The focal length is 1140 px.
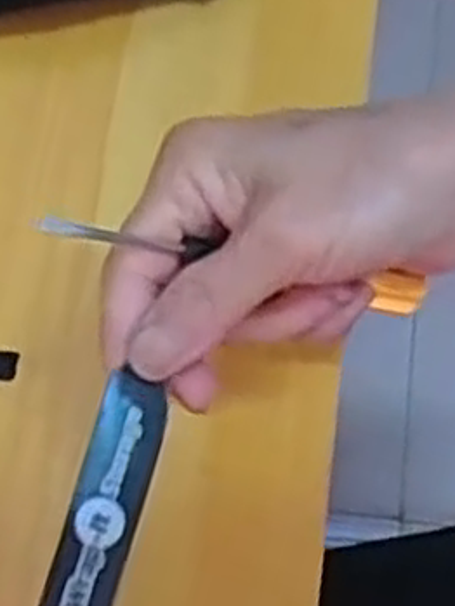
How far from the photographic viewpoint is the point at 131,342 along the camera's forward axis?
309 millimetres

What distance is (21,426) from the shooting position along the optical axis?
1.289ft

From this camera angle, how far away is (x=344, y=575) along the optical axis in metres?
0.500

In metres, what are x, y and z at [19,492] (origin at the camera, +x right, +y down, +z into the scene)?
(-0.070, 0.064, 0.383)

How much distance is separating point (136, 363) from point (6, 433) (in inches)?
4.08

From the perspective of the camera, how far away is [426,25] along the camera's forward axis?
1053mm

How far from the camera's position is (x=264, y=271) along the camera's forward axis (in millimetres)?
294

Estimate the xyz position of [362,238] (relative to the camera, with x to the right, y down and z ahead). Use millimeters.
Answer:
(35, -16, 294)

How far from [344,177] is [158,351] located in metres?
0.068

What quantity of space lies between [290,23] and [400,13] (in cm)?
61.6

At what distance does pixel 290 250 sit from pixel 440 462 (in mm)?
638

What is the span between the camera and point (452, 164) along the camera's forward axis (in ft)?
0.973

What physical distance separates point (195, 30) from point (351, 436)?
494 mm

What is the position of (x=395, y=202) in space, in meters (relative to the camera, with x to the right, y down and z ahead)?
(0.042, -0.025, 0.289)

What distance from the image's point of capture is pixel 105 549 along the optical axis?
29.8 cm

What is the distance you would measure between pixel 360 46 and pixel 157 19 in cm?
8.3

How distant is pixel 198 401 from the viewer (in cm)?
32.1

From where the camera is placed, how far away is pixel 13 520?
379mm
